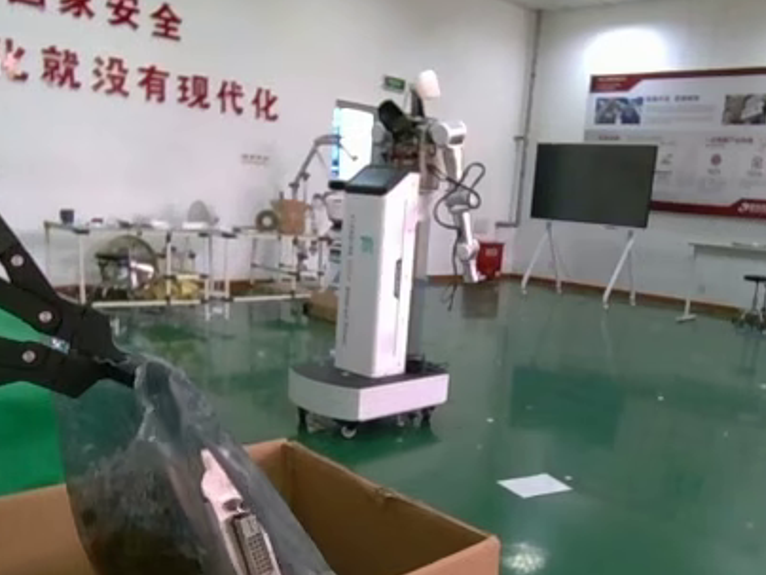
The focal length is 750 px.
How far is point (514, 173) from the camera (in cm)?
863.0
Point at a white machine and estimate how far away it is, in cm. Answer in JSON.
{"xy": [419, 183], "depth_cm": 337.1}
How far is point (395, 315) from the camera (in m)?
3.375
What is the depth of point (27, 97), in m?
5.476
